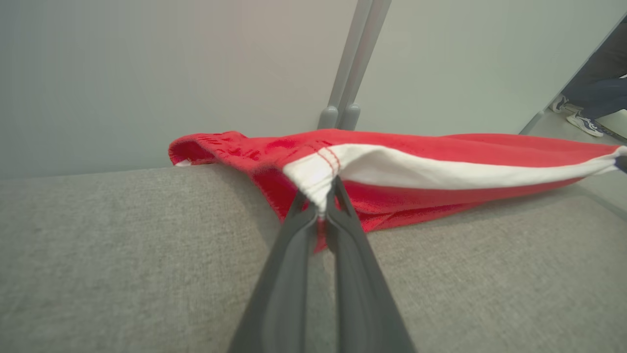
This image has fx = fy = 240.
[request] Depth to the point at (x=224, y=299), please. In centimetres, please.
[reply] 9.1 cm
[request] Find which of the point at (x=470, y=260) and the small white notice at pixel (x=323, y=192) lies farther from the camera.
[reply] not in frame
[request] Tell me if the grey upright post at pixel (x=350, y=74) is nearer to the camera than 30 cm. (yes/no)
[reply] no
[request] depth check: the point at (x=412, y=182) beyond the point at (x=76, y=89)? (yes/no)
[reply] no
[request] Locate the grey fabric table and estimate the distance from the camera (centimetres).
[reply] (x=123, y=254), 9.6 cm
